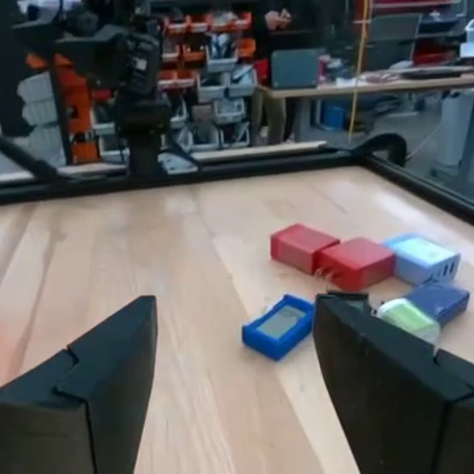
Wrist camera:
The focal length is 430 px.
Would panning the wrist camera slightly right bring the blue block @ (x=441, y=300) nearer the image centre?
yes
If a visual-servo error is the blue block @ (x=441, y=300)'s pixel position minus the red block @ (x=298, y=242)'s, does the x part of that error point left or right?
right
